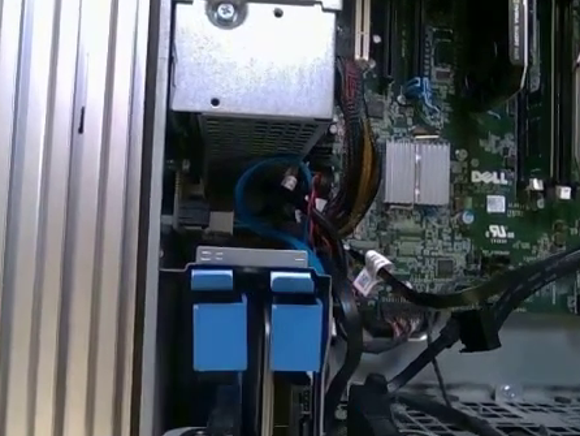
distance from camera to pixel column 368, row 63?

0.355 meters

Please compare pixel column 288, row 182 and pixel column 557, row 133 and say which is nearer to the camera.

pixel column 288, row 182

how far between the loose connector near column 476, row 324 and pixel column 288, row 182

0.132 meters

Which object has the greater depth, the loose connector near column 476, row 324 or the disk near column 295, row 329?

the disk

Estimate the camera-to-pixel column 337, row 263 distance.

0.263 meters

